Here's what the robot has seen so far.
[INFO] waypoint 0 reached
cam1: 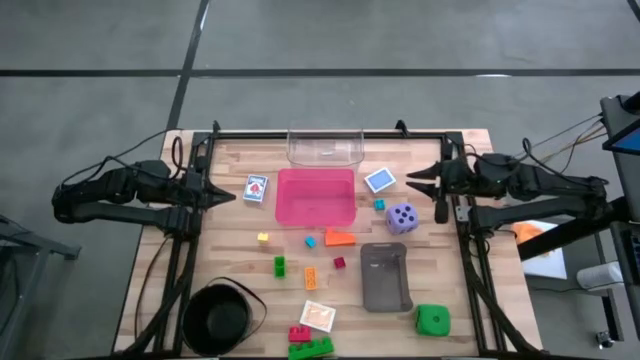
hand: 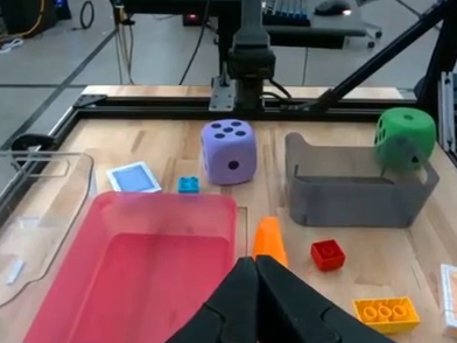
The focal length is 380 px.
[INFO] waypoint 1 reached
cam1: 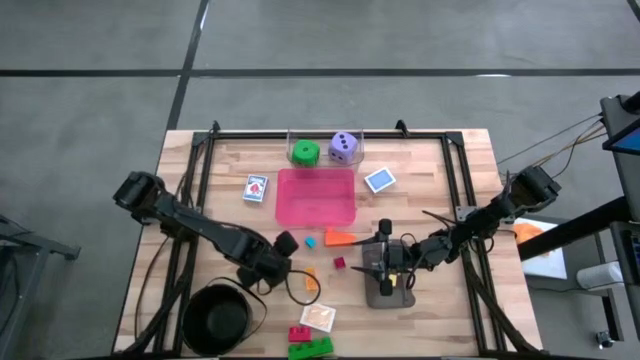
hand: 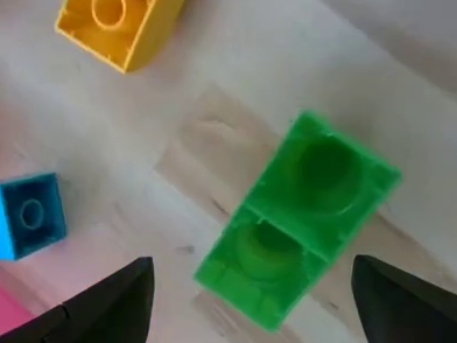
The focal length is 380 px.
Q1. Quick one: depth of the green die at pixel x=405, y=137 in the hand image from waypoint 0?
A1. The green die at pixel x=405, y=137 in the hand image from waypoint 0 sits about 24 in away.

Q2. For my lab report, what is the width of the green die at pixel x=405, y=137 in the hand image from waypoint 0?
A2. Close to 4 in.

